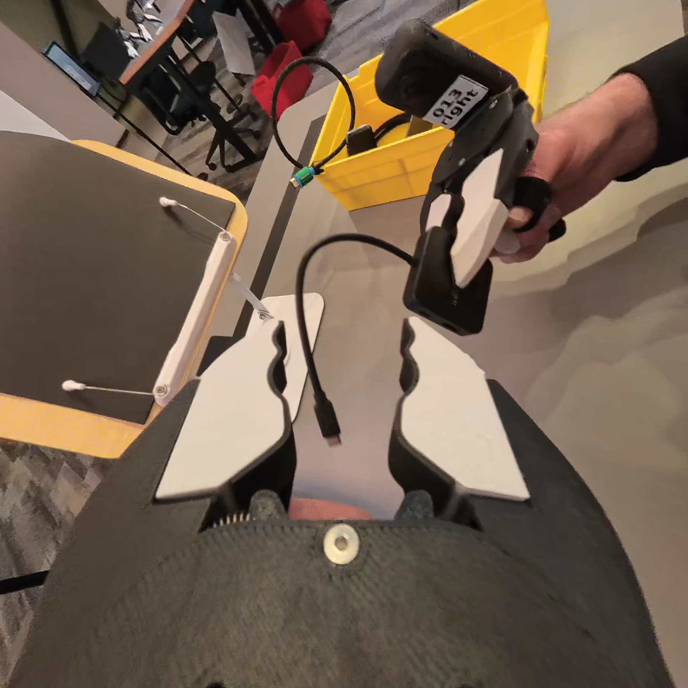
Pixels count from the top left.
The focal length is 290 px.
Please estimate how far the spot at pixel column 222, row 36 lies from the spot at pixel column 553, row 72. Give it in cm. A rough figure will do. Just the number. 365
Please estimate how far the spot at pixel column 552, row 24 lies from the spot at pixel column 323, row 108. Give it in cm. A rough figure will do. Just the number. 46
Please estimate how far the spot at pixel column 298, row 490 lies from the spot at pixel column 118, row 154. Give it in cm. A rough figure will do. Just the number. 48
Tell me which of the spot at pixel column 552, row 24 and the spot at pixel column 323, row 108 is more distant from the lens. spot at pixel column 323, row 108
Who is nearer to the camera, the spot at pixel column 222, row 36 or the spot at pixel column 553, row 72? spot at pixel column 553, row 72
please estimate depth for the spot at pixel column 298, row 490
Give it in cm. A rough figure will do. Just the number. 38
